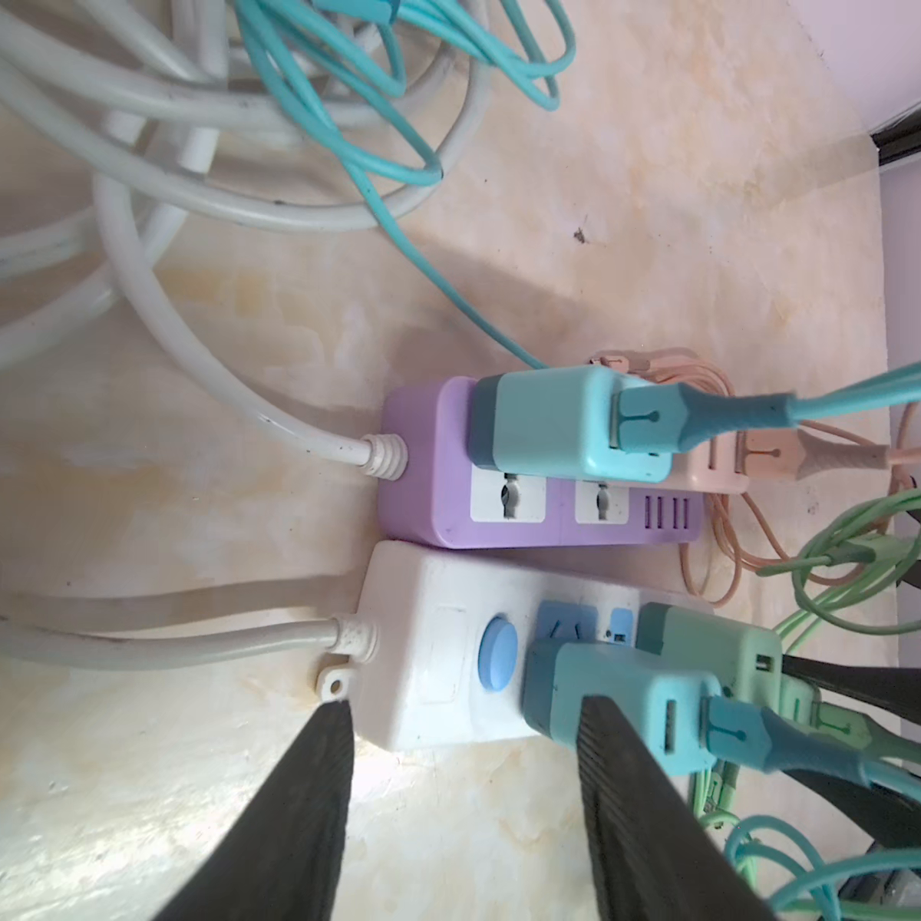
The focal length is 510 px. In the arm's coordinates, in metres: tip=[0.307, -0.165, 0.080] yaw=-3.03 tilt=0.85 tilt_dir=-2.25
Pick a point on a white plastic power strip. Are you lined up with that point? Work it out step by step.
White plastic power strip: pixel (402, 638)
Going straight down, the gripper lands at: (316, 653)
Error right in the picture ~ 0.019 m
Error up in the picture ~ 0.003 m
Picture right, in the arm's axes = (cos(yaw), sin(yaw)) = (cos(-3.03), sin(-3.03)) = (-0.994, -0.111)
Picture up, in the arm's axes = (-sin(yaw), cos(yaw)) = (0.111, -0.994)
Move = error right * picture right + error up * picture up = 0.019 * (-0.994, -0.111) + 0.003 * (0.111, -0.994) = (-0.019, -0.005) m
New position = tip + move = (0.307, -0.165) + (-0.019, -0.005) = (0.288, -0.170) m
Distance to move = sqrt((-0.019)**2 + (-0.005)**2) = 0.01965 m
Lined up (within 0.02 m)? 0.01965 < 0.02, so yes
